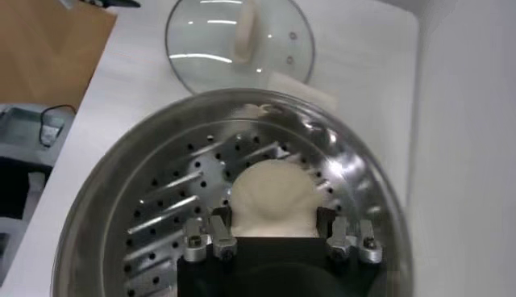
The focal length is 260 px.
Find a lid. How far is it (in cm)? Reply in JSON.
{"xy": [218, 61], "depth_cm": 47.3}
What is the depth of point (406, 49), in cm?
54.7
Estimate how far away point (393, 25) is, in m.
0.555
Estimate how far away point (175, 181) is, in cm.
28.4
